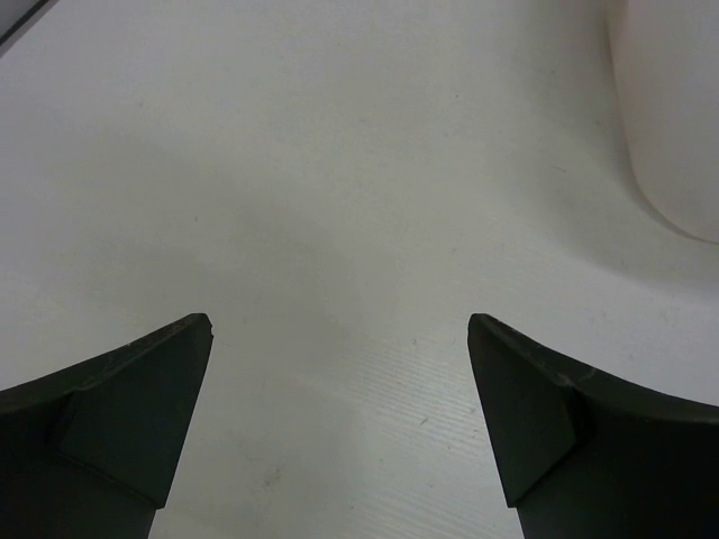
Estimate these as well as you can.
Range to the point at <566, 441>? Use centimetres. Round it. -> 8cm
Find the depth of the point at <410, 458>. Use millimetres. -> 233mm
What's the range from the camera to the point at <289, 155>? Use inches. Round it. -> 12in
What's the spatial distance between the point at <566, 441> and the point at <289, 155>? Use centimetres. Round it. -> 26cm
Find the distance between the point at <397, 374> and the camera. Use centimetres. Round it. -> 25cm
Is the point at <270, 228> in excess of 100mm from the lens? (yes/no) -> yes
